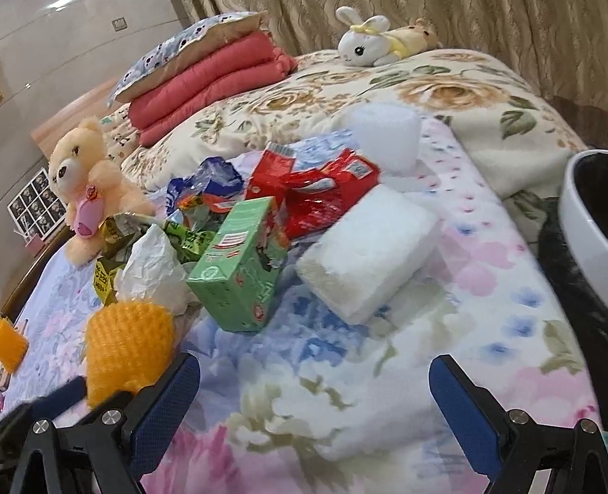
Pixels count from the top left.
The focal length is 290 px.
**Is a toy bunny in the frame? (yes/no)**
Yes.

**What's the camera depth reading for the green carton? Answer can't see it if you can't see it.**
About 0.158m.

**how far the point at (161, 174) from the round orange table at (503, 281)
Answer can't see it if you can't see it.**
can't see it

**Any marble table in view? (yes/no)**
No.

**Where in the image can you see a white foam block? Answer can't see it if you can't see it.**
(368, 252)

